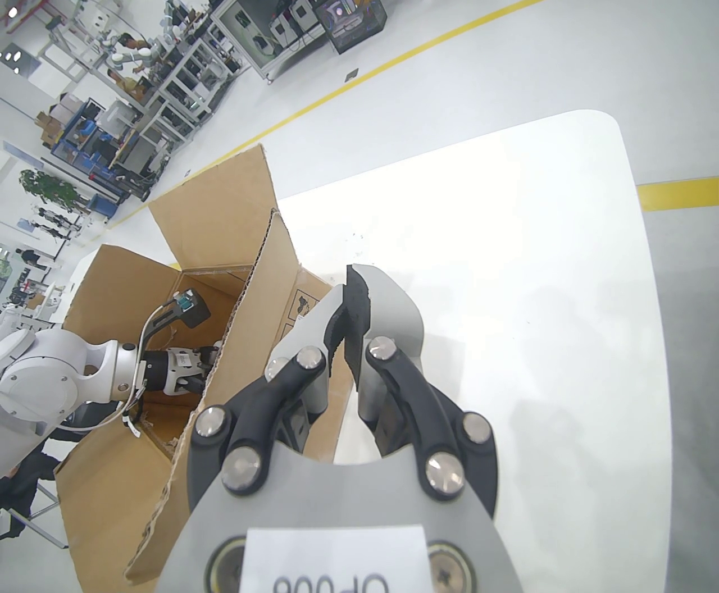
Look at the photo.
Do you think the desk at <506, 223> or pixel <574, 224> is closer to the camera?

pixel <574, 224>

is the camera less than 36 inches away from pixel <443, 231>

yes

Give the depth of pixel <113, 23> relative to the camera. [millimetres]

3700

